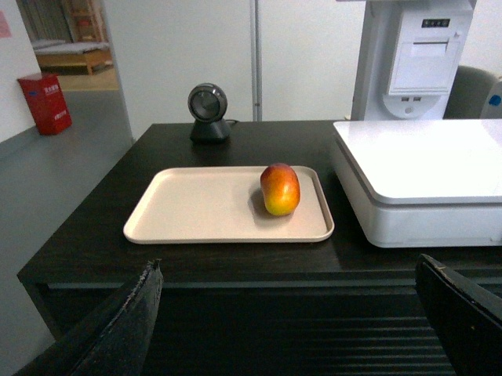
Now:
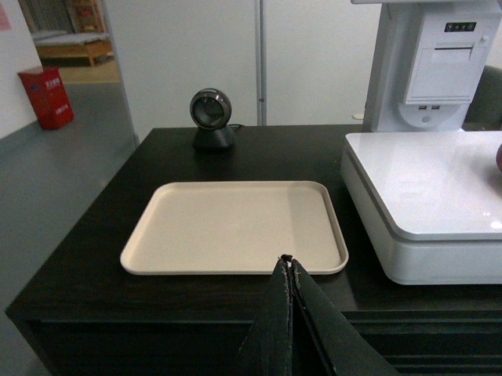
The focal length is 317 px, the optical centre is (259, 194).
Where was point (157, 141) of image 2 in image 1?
[156, 134]
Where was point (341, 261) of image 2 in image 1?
[327, 230]
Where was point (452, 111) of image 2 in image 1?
[433, 102]
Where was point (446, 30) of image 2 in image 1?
[423, 26]
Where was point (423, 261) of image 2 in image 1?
[401, 224]
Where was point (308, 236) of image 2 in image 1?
[298, 211]
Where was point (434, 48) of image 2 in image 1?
[413, 42]
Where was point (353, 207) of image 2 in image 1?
[340, 188]
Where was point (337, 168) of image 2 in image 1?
[327, 156]
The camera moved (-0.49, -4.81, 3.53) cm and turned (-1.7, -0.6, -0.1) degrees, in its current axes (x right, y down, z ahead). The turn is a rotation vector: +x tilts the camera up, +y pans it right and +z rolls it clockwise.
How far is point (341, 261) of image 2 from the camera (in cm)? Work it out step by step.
In image 1: (327, 230)
Lens distortion: small
With the camera's turn undone = (327, 230) rotated by (1.7, 0.6, 0.1) degrees = (330, 221)
Shift in y = 221 - 261 = -40 px
Pixels from centre = 221 - 194 = 27 px
Depth = (focal length · move down - pixels from centre · move ahead) / shift = (317 · (-4.81) - 27 · 3.53) / (-40) = (-1524.77 - 95.31) / (-40) = -1620.08 / (-40) = 40.5 cm
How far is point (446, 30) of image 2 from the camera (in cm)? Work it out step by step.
In image 1: (423, 26)
Lens distortion: small
With the camera's turn undone = (423, 26) rotated by (1.7, 0.6, 0.1) degrees = (430, 13)
Shift in y = 13 - 30 = -17 px
Pixels from centre = 13 - 194 = -181 px
Depth = (focal length · move down - pixels from centre · move ahead) / shift = (317 · (-4.81) - (-181) · 3.53) / (-17) = (-1524.77 - (-638.93)) / (-17) = -885.84 / (-17) = 52.1 cm
